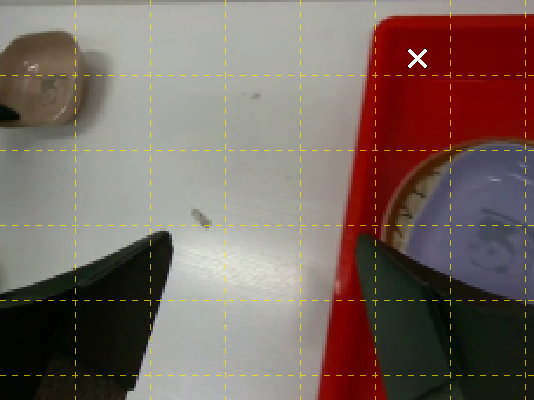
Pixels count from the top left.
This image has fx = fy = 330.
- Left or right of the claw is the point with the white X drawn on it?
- Right
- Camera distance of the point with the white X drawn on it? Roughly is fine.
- 33 cm
